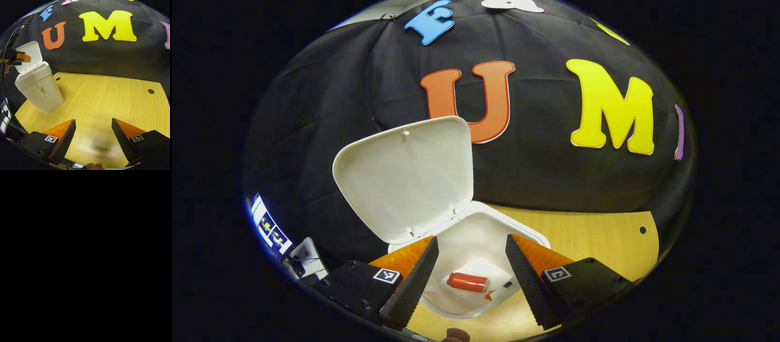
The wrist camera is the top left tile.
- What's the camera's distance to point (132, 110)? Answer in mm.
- 334 mm.
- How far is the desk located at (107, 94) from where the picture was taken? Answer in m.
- 0.470 m.
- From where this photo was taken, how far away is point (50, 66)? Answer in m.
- 0.806 m.
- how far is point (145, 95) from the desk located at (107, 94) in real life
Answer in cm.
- 27.1 cm.
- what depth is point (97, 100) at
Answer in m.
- 0.443 m.
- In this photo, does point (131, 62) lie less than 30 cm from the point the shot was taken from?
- No.
